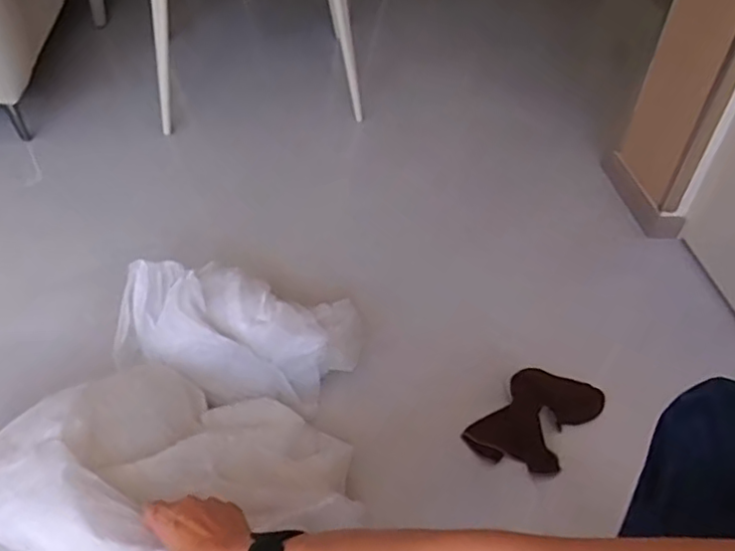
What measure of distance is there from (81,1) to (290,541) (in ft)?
5.911

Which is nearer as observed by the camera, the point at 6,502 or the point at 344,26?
the point at 6,502

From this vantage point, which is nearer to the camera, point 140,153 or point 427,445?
point 427,445

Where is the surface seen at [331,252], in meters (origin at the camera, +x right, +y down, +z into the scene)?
(-0.101, -0.066, 1.798)

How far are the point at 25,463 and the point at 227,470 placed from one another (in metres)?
0.215

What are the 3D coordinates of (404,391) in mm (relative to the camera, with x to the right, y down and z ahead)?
(58, 182, 988)

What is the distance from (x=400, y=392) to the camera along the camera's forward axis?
38.88 inches

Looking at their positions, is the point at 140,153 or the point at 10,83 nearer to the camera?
the point at 10,83

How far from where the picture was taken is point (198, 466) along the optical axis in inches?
30.00

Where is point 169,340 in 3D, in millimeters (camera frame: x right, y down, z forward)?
(-288, 95, 933)

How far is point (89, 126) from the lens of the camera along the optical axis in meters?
1.746

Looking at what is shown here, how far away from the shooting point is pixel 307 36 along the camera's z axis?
1855mm

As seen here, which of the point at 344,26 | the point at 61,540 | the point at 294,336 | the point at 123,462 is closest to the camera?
the point at 61,540

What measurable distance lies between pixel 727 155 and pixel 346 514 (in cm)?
92.1

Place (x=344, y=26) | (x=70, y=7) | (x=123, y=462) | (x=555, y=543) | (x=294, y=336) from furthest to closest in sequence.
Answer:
(x=70, y=7)
(x=344, y=26)
(x=294, y=336)
(x=123, y=462)
(x=555, y=543)

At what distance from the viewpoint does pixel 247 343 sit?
3.024 feet

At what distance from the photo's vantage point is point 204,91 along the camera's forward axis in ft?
6.155

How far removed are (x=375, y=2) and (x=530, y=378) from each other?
1.573 metres

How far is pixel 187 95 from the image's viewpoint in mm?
1865

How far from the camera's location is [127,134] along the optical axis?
5.879ft

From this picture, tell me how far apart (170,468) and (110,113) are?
4.380 feet

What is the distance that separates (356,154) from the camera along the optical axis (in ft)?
5.703

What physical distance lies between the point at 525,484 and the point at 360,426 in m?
0.262
